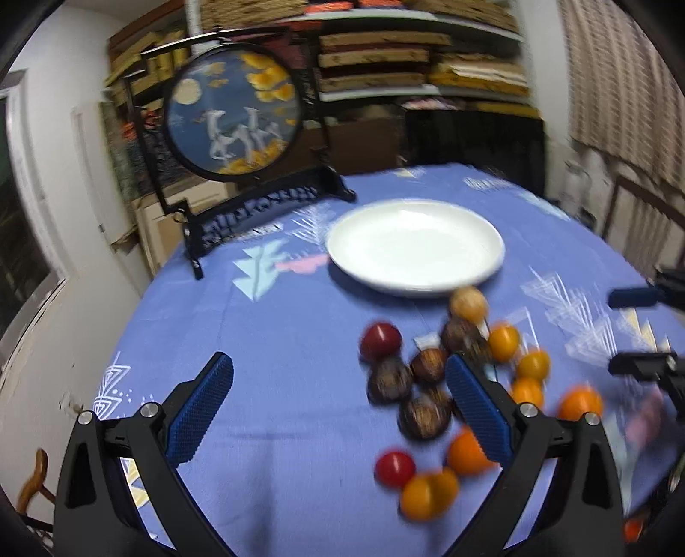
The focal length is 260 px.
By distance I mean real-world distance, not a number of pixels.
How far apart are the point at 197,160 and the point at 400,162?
1.08 m

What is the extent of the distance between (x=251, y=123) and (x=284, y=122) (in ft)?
0.24

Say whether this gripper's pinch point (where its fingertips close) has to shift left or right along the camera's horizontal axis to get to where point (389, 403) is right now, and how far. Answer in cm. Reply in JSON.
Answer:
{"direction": "right", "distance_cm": 4.2}

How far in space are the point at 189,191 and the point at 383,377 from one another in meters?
1.34

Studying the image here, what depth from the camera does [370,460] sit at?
166mm

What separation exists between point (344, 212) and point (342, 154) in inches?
31.74

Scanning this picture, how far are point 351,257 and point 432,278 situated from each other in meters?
0.12

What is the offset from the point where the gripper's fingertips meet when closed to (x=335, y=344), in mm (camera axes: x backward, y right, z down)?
(-138, -3, 31)

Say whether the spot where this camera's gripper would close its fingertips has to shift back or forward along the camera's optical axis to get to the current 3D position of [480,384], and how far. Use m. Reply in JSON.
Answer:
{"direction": "back", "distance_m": 0.049}

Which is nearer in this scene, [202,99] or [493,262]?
[493,262]

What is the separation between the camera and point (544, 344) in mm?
210

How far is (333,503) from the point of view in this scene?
0.14 meters

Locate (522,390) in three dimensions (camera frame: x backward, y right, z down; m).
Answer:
(-0.154, 0.141, 0.083)

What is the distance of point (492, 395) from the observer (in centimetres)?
7.4

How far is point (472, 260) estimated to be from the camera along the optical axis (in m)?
0.33

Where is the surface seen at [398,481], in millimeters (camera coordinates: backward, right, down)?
(-136, 40, 134)

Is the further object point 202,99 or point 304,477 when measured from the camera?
point 202,99

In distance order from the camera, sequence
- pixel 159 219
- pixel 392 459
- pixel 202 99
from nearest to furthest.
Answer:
pixel 392 459, pixel 202 99, pixel 159 219

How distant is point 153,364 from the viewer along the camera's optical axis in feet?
0.88

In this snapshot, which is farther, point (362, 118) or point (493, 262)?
point (362, 118)

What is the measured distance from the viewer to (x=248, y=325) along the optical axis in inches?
12.25

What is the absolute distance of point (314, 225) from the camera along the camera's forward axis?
0.52 metres

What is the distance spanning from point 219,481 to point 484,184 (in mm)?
746

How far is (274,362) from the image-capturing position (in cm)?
26.1

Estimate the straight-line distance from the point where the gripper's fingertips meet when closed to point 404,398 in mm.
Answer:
103

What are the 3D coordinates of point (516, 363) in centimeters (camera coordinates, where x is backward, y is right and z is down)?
(-18.5, 15.6, 7.2)

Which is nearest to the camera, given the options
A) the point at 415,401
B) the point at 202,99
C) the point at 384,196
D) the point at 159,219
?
the point at 415,401
